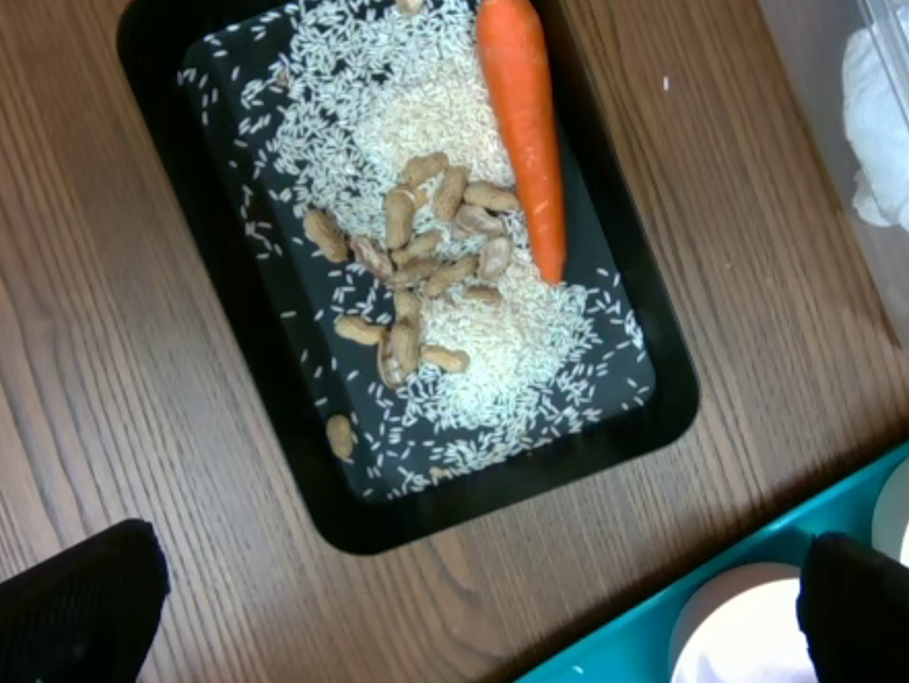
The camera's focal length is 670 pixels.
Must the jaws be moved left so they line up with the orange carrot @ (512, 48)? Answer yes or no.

no

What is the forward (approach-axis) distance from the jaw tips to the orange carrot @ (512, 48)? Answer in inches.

Around 9.7 in forward.

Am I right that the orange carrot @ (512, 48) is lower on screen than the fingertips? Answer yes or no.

No.

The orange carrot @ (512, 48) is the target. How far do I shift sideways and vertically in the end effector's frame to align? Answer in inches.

Move the gripper 0.5 in right and 2.0 in up.

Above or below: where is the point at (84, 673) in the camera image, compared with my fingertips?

In the camera image, the point at (84, 673) is below the fingertips.

